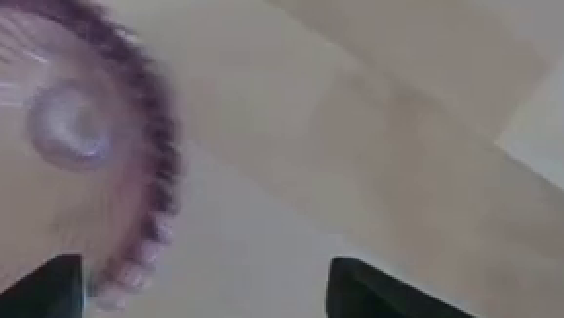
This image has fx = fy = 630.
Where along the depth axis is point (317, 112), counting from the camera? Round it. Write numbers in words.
twenty centimetres

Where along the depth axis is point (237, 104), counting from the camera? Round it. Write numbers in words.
twenty centimetres

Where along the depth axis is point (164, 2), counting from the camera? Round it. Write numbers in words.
nineteen centimetres

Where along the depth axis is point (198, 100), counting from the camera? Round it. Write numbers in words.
twenty centimetres

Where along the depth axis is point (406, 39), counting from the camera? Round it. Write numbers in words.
nineteen centimetres

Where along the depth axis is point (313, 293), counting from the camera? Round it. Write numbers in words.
twenty-one centimetres

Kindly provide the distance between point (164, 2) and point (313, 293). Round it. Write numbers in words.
ten centimetres

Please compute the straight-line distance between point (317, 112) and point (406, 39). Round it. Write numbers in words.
three centimetres

